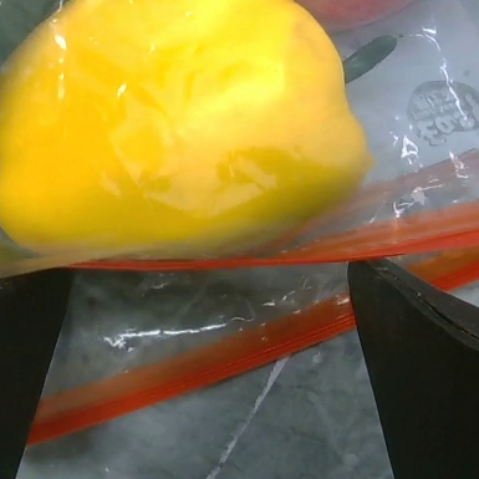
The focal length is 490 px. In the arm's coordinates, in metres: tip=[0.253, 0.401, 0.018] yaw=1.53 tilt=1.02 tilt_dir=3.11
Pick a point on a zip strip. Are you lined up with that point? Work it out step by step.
Zip strip: at (463, 222)
Spot straight below the gripper: (208, 261)
Gap right in the picture ≈ 0.081 m
Gap up in the picture ≈ 0.013 m
Picture right, in the arm's axes = (cos(yaw), sin(yaw)) = (cos(1.53), sin(1.53)) = (0.041, 0.999)
Picture up, in the arm's axes = (-sin(yaw), cos(yaw)) = (-0.999, 0.041)
Move = gap right × picture right + gap up × picture up = 0.081 × (0.041, 0.999) + 0.013 × (-0.999, 0.041) = (-0.010, 0.081) m
Goal = tip + move = (0.253, 0.401) + (-0.010, 0.081) = (0.243, 0.482) m
Length of the move = √((-0.010)² + 0.081²) = 0.082 m
Lined up (within 0.02 m)? 0.082 ≥ 0.02, so no
